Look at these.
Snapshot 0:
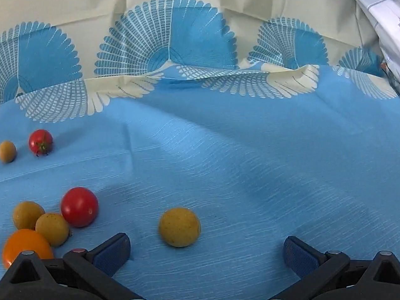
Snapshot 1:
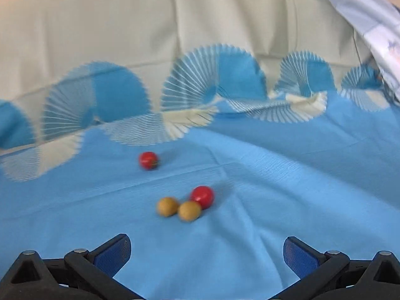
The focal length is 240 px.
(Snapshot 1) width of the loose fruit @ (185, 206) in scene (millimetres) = 30
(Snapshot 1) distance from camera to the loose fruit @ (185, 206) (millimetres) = 287
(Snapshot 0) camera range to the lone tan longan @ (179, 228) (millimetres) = 136
